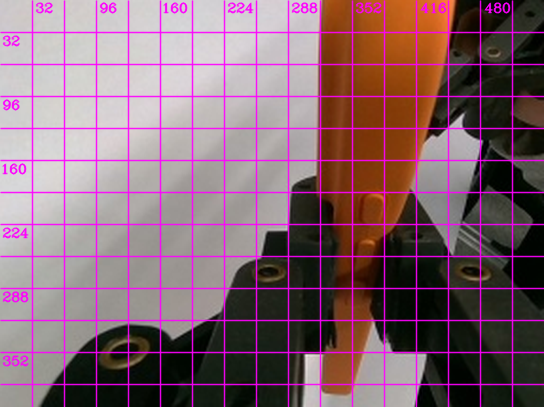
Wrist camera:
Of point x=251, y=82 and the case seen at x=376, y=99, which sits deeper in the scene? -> point x=251, y=82
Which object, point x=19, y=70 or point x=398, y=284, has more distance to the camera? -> point x=19, y=70
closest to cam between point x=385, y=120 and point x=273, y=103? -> point x=385, y=120
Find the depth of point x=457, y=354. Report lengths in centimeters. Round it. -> 7
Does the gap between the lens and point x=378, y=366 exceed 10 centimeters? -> Yes.
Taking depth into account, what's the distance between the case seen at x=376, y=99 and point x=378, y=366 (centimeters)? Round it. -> 21
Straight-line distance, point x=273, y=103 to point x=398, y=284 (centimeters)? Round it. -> 28
